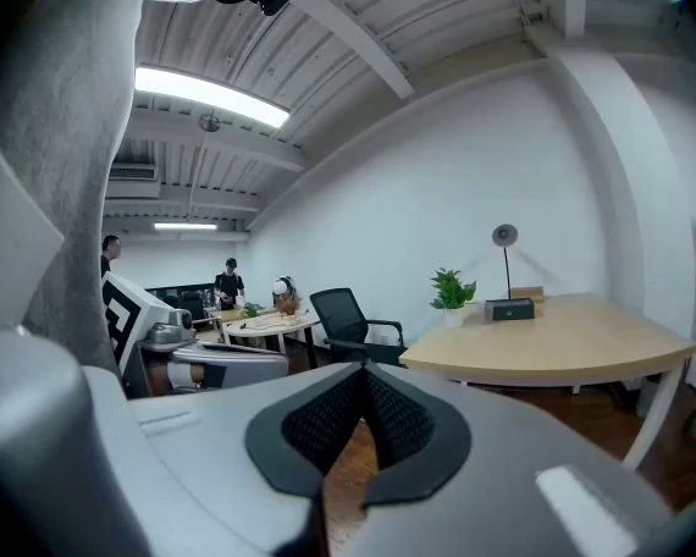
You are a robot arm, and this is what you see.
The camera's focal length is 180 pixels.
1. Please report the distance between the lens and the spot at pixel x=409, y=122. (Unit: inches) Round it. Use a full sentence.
The range from the camera to the spot at pixel x=409, y=122 is 54 in.
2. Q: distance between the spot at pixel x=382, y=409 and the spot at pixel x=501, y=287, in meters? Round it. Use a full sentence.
The distance from the spot at pixel x=382, y=409 to the spot at pixel x=501, y=287 is 1.45 m.
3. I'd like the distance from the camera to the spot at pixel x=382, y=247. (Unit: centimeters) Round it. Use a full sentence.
The camera is separated from the spot at pixel x=382, y=247 by 173 cm.
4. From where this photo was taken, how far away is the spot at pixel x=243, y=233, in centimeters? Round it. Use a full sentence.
The z-distance from the camera to the spot at pixel x=243, y=233 is 439 cm.
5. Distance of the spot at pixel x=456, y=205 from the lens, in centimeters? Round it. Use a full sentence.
The spot at pixel x=456, y=205 sits 123 cm from the camera.
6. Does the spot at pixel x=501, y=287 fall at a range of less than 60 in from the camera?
Yes.
